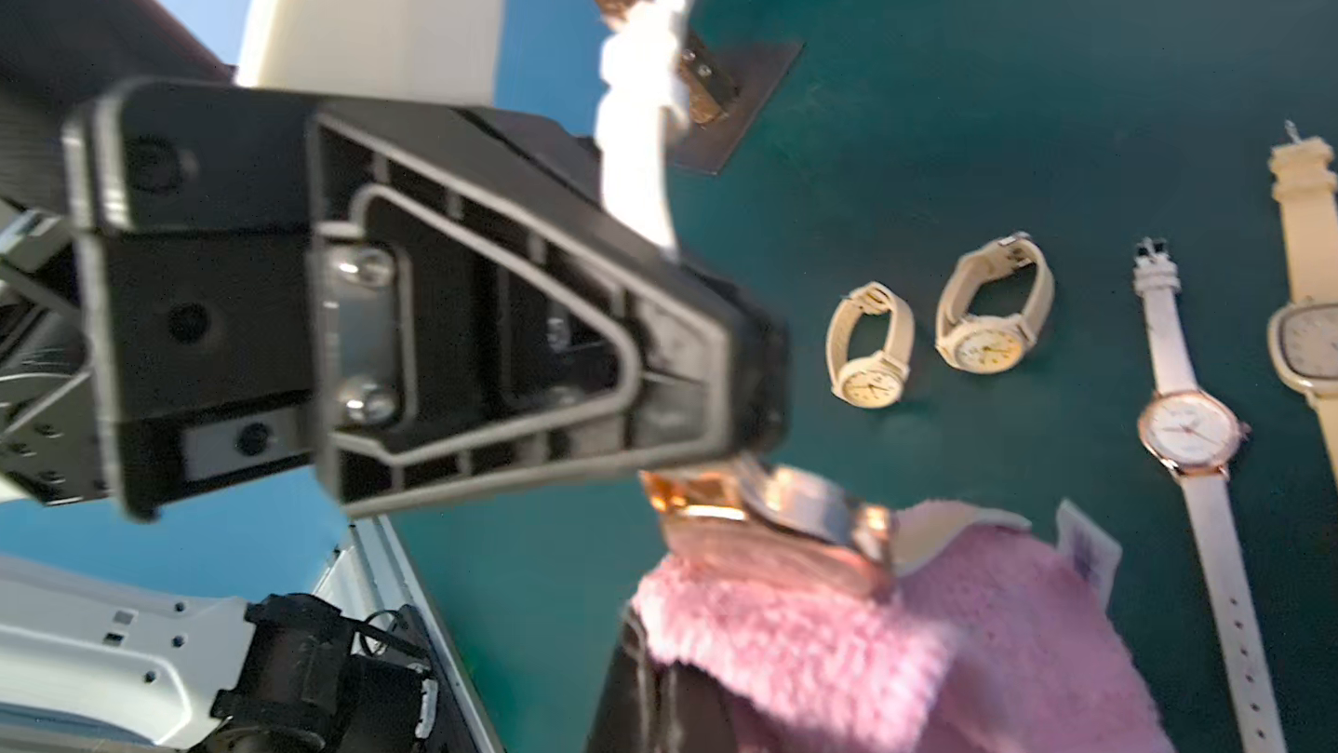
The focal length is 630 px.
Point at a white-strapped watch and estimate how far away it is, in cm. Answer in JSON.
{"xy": [864, 379], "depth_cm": 33.5}
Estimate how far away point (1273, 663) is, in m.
0.202
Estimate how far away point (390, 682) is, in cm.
43.1
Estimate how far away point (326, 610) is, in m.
0.418
